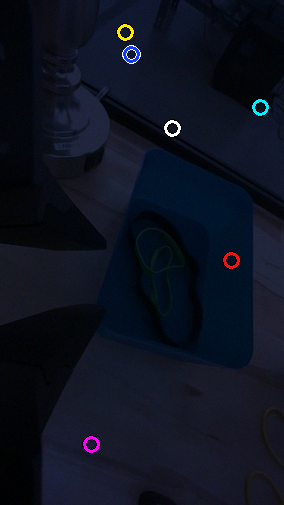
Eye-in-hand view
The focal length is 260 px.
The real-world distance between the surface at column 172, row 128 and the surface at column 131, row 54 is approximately 0.79 m.
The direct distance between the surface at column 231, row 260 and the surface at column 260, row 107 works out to 2.63 m.
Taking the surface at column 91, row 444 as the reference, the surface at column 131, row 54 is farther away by 1.78 m.
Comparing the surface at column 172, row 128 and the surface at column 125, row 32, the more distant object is the surface at column 125, row 32.
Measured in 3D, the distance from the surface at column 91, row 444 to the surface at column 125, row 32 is 2.72 m.
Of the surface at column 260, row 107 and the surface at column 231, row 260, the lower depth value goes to the surface at column 231, row 260.
